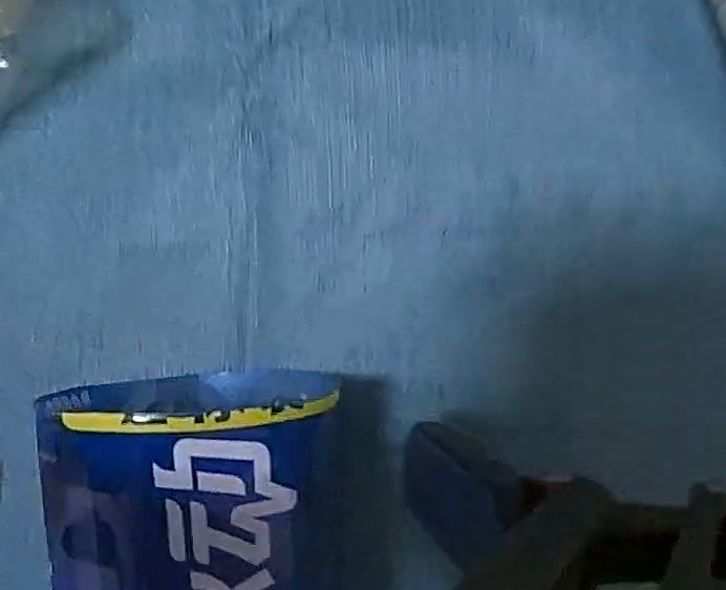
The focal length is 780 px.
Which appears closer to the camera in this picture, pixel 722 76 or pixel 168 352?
pixel 722 76

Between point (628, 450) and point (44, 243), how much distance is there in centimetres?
16.0

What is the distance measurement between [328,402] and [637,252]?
3.22 inches

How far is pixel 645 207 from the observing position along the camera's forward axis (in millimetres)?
173

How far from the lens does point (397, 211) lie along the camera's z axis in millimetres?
184

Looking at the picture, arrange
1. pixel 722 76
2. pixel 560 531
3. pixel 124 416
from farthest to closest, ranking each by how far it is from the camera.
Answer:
pixel 722 76
pixel 124 416
pixel 560 531

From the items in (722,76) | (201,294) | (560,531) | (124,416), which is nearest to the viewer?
(560,531)

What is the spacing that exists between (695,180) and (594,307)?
0.125 ft

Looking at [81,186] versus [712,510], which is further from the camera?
[81,186]

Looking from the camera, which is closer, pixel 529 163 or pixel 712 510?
pixel 712 510

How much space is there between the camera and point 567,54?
17.5 cm

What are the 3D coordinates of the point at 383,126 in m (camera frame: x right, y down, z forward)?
(0.005, -0.040, 0.183)

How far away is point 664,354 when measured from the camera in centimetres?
17.4

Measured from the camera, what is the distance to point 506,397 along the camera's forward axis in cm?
18.1

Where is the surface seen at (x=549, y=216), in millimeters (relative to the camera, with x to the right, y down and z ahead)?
(44, -17, 177)

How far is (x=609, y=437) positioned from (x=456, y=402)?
3.8cm

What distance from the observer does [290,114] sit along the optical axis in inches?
7.35

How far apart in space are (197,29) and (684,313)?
139mm

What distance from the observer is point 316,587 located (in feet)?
0.47

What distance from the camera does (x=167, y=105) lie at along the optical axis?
0.630ft

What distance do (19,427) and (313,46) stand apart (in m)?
0.13

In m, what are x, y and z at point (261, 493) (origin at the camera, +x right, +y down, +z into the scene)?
(-0.017, 0.035, 0.133)

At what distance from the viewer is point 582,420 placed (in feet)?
0.58
